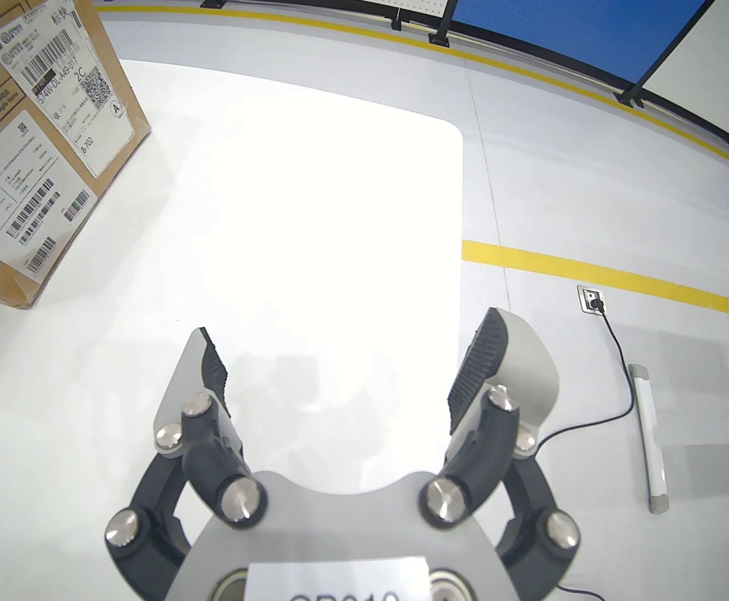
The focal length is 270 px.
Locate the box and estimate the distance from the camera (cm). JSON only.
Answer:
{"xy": [54, 148], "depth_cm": 20.9}

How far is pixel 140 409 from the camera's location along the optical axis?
20.0 cm

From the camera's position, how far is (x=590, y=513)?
69.2 centimetres

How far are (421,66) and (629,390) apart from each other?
6.241 ft

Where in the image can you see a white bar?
(650,432)

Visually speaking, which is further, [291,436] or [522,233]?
[522,233]

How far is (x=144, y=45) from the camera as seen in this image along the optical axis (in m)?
1.38

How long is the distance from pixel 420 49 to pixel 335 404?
7.224 feet

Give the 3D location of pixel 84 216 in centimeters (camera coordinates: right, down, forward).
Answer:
(-25.6, -7.8, 25.3)

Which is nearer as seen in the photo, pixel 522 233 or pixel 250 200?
pixel 250 200

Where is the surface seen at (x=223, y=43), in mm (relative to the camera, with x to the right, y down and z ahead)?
(-719, -1428, 1452)

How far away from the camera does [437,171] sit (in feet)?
1.12

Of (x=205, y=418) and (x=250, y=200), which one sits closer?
(x=205, y=418)

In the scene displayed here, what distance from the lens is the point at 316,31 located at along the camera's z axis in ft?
5.20

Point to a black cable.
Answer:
(600, 306)

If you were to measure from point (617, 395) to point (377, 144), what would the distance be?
3.708ft

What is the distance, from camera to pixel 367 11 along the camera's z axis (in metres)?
1.62

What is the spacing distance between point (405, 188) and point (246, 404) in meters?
0.28

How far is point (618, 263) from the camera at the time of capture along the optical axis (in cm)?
113.2

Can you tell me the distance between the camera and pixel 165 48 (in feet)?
4.54
